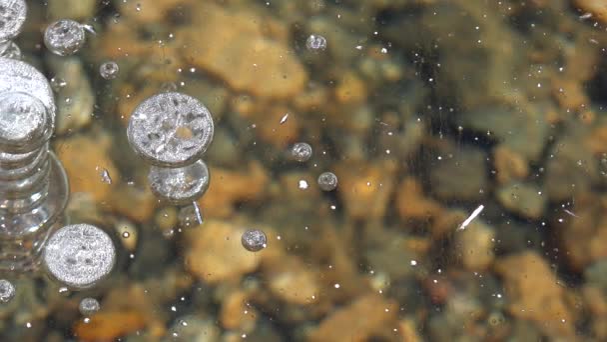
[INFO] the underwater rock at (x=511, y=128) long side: 5.3 centimetres
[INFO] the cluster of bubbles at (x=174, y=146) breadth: 4.2 centimetres
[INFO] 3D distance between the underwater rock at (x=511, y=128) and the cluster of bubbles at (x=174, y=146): 20.3 centimetres
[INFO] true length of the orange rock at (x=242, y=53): 7.6 centimetres
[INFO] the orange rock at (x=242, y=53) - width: 4.3 centimetres
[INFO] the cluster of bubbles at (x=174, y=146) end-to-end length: 7.2 centimetres
